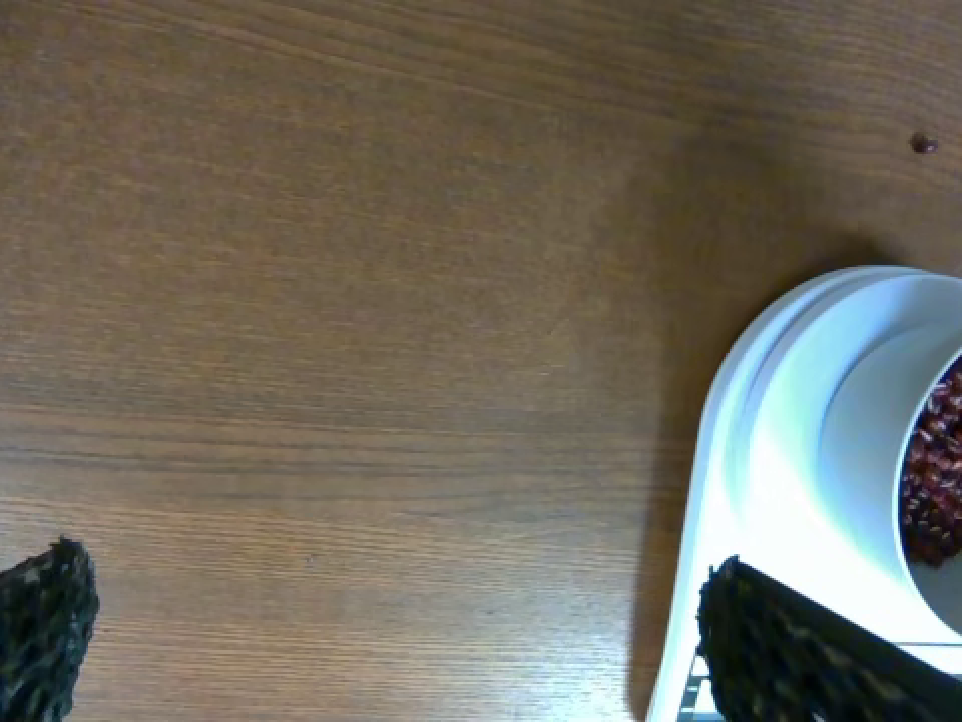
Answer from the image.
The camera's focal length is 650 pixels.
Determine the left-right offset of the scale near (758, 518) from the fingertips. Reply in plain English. I'd say 13.7 cm to the right.
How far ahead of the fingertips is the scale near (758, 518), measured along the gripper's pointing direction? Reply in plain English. Looks like 13.1 cm.
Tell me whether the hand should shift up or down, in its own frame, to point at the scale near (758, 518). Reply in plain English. It's down in the gripper's frame.
